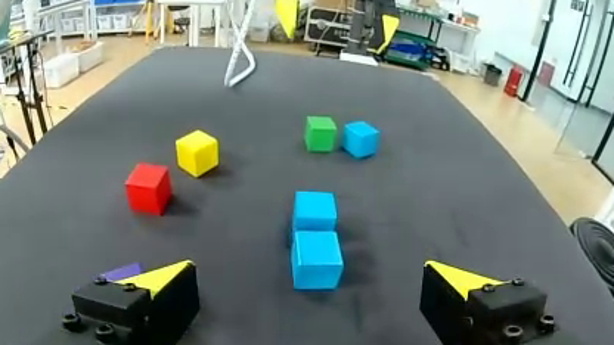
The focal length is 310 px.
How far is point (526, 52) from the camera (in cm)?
372.3
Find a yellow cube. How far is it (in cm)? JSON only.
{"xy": [198, 149], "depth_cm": 27.4}
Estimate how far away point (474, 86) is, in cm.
377.7
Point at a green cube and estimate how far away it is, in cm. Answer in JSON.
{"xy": [319, 127], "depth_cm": 34.9}
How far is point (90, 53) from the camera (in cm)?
245.8
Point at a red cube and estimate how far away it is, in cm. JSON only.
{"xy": [149, 182], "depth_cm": 22.3}
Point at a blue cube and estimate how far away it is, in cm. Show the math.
Pixel: (316, 249)
Opposite edges: (291, 260), (343, 260)
Size in the image = 343 - 291 = 52 px
Physical size ≈ 3.3 cm
Depth = focal length * physical size / size in the image = 310 * 3.3 / 52 = 19.7 cm
